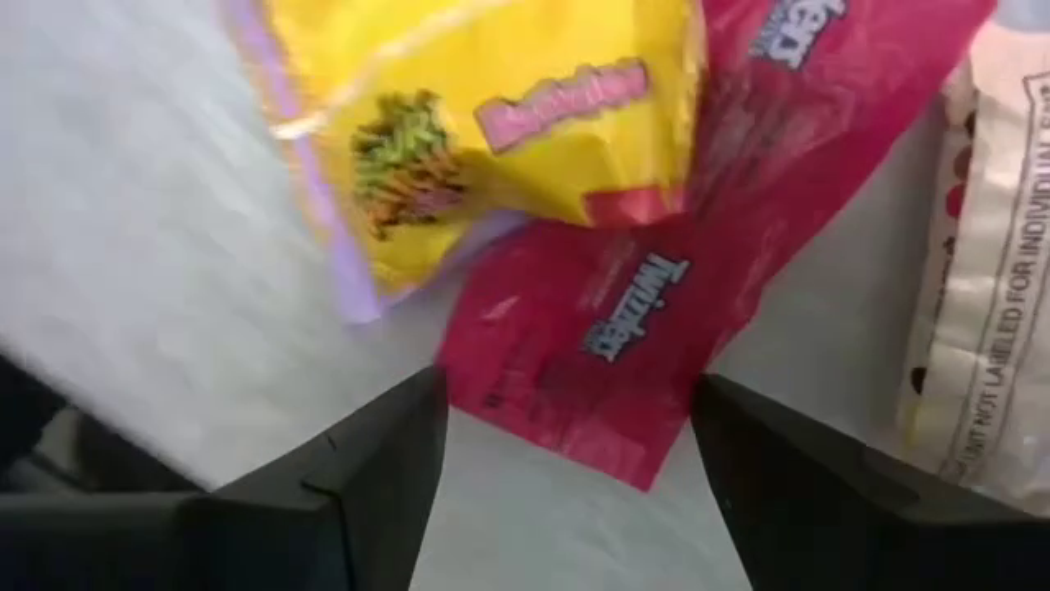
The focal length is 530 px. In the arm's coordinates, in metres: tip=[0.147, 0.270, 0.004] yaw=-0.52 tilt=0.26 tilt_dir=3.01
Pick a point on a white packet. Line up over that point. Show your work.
White packet: pixel (1001, 247)
Where the gripper would land: (577, 387)
Gap right in the image: about 0.063 m
Gap up in the image: about 0.037 m
Image right, in the arm's axes = (cos(yaw), sin(yaw)) = (cos(-0.52), sin(-0.52)) = (0.868, -0.497)
Image up, in the arm's axes = (-sin(yaw), cos(yaw)) = (0.497, 0.868)
Move = gap right * image right + gap up * image up = 0.063 * (0.868, -0.497) + 0.037 * (0.497, 0.868) = (0.073, 0.001) m
Goal = tip + move = (0.147, 0.270) + (0.073, 0.001) = (0.220, 0.271) m
Length of the move = sqrt(0.073^2 + 0.001^2) = 0.073 m
Lined up to begin with (within 0.02 m)? 0.073 >= 0.02, so no
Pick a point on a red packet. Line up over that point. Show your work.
Red packet: pixel (640, 330)
Where the gripper would land: (577, 387)
Gap right in the image: about 0.012 m
Gap up in the image: about 0.016 m
Image right, in the arm's axes = (cos(yaw), sin(yaw)) = (cos(-0.52), sin(-0.52)) = (0.868, -0.497)
Image up, in the arm's axes = (-sin(yaw), cos(yaw)) = (0.497, 0.868)
Move = gap right * image right + gap up * image up = 0.012 * (0.868, -0.497) + 0.016 * (0.497, 0.868) = (0.018, 0.008) m
Goal = tip + move = (0.147, 0.270) + (0.018, 0.008) = (0.165, 0.278) m
Length of the move = sqrt(0.018^2 + 0.008^2) = 0.01970 m
Lined up to begin with (within 0.02 m)? 0.01970 < 0.02, so yes
